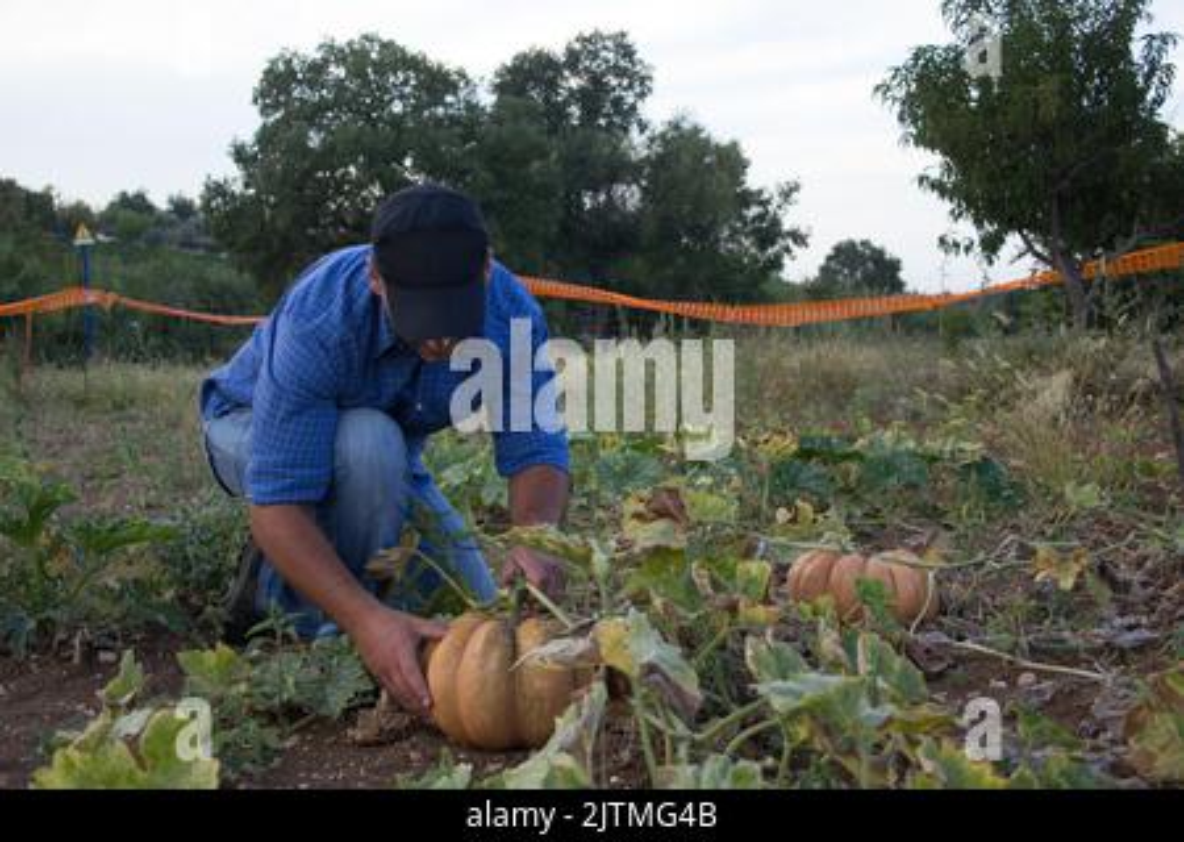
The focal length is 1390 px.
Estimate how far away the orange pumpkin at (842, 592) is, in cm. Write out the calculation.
Opposite edges: (786, 585), (937, 589)
Real size ≈ 29.7 cm
Size in the image = √((937 − 786)² + (589 − 585)²) = 151 px
Depth = focal length × real size ÷ size in the image = 1390 × 29.7 ÷ 151 = 273.4 cm
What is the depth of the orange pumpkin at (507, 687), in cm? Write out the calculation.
Opposite edges: (427, 680), (579, 680)
Real size ≈ 23.6 cm
Size in the image = 579 − 427 = 152 px
Depth = focal length × real size ÷ size in the image = 1390 × 23.6 ÷ 152 = 215.8 cm
